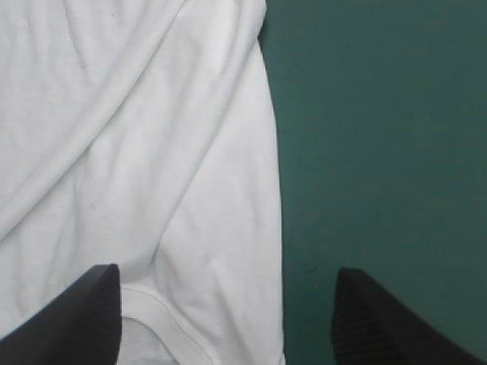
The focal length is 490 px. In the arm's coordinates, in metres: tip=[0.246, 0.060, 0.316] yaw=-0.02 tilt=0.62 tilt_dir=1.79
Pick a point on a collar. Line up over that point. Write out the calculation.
Collar: at (174, 339)
Where the gripper would land: (274, 296)
Offset right in the picture ≈ -0.070 m
Offset up in the picture ≈ -0.030 m
Picture right, in the arm's axes = (cos(yaw), sin(yaw)) = (cos(-0.02), sin(-0.02)) = (1.000, -0.020)
Picture up, in the arm's axes = (-sin(yaw), cos(yaw)) = (0.020, 1.000)
Move = offset right * picture right + offset up * picture up = -0.070 * (1.000, -0.020) + (-0.030) * (0.020, 1.000) = (-0.071, -0.029) m
Target = tip + move = (0.246, 0.060) + (-0.071, -0.029) = (0.175, 0.031) m
Distance to move = sqrt((-0.071)^2 + (-0.029)^2) = 0.077 m
Lined up to begin with (within 0.02 m)? 0.077 >= 0.02, so no
